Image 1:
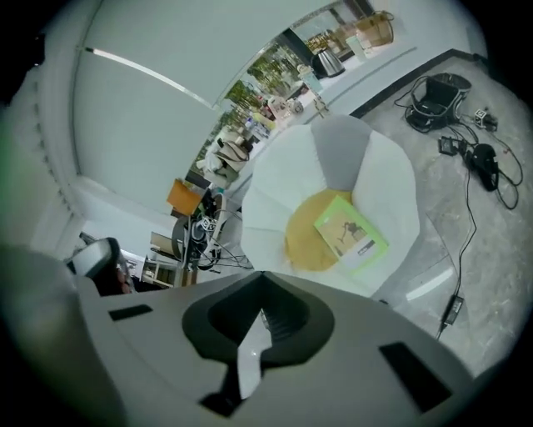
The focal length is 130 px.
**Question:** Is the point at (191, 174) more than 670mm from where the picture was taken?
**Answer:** Yes.

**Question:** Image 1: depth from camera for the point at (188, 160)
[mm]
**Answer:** 1154

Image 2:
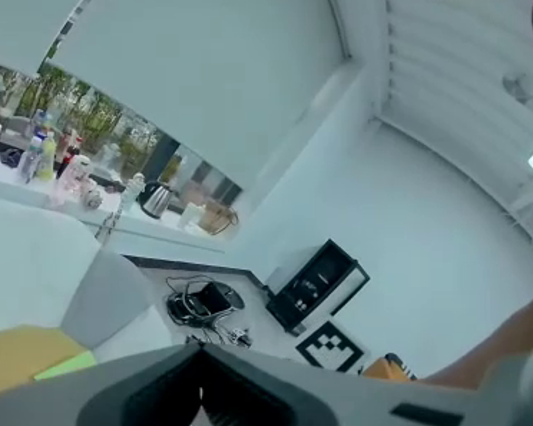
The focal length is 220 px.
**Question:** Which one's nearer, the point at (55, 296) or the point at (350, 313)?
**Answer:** point at (55, 296)

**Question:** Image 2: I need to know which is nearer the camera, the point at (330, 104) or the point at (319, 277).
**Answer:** point at (330, 104)

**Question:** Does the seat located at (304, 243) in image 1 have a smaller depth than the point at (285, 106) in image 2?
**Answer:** Yes.

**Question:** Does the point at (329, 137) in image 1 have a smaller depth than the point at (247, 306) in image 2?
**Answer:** Yes.

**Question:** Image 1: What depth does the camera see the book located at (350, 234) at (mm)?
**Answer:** 384

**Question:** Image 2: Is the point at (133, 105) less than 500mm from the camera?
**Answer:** No.

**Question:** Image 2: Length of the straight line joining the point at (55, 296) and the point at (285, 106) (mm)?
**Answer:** 1980

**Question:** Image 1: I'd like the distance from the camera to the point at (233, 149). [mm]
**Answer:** 957

